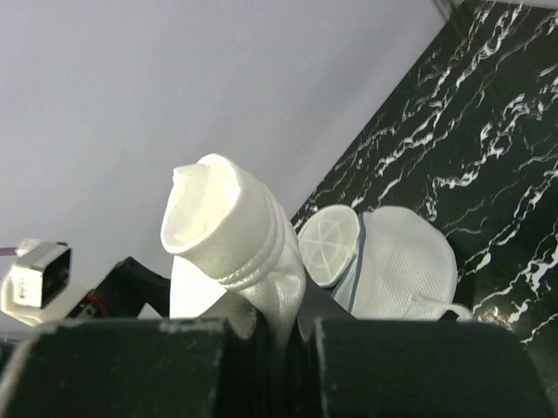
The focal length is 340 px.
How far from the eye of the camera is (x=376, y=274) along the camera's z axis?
1.407ft

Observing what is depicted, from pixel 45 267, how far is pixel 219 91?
0.401 meters

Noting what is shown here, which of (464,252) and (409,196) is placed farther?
(409,196)

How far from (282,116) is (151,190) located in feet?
0.914

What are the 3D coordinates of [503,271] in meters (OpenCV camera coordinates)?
(0.279, 0.074, 0.427)

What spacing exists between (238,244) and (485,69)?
1.985 feet

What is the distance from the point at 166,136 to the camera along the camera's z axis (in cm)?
58.1

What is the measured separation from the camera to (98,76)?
0.493 metres

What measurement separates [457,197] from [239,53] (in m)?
0.405

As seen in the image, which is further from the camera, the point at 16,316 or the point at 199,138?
the point at 199,138

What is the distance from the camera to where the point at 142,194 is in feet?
2.058

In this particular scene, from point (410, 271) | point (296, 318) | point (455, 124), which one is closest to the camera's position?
point (296, 318)

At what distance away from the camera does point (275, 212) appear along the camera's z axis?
0.328 ft

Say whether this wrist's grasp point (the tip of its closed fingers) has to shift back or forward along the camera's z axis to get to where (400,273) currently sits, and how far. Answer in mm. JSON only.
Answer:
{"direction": "forward", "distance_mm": 287}

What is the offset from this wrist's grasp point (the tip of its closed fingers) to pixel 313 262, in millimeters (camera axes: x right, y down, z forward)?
(59, 73, 488)

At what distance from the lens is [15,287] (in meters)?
0.265

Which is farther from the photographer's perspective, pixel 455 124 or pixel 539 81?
pixel 455 124

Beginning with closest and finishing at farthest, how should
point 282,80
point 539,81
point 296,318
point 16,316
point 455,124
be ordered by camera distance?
1. point 296,318
2. point 16,316
3. point 539,81
4. point 455,124
5. point 282,80

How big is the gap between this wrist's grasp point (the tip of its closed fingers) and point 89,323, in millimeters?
117

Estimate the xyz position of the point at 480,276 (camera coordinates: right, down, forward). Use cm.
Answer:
(26.0, 8.4, 44.4)

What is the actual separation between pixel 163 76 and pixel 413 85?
17.31 inches

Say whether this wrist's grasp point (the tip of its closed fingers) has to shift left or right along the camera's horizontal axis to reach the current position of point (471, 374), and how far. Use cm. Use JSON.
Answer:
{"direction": "right", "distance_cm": 1.9}

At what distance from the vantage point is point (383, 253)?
43.7 cm

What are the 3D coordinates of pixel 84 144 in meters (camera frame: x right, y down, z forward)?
(-0.316, -0.110, 0.540)

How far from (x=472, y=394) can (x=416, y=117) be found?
64.0cm

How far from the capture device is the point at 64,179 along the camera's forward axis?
0.560 m

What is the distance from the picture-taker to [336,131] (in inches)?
27.57
